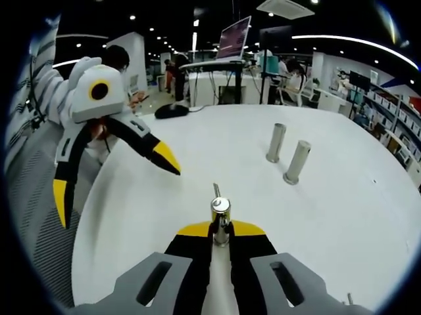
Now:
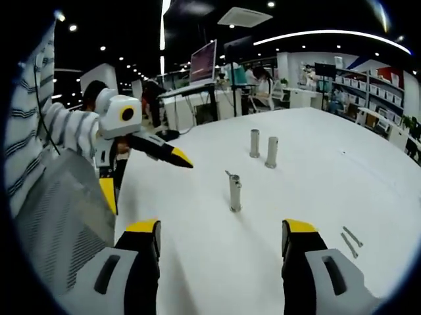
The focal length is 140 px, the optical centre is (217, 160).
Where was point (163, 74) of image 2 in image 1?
[194, 50]
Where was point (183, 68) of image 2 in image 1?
[215, 48]
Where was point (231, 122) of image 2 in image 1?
[254, 108]
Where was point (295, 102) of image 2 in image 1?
[323, 105]
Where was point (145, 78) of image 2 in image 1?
[175, 52]
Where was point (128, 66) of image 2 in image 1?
[159, 38]
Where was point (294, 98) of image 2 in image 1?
[323, 100]
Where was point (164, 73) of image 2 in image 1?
[196, 49]
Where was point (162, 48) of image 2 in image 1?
[195, 24]
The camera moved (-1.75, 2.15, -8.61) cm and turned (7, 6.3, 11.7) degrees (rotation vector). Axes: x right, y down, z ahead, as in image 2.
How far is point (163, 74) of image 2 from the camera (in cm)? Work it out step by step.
Match in image 1: (194, 50)
Lens distortion: too large to triangulate
Estimated depth: about 435.8 cm
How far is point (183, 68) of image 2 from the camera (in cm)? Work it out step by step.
Match in image 1: (215, 48)
Lens distortion: too large to triangulate
Estimated depth: about 456.4 cm
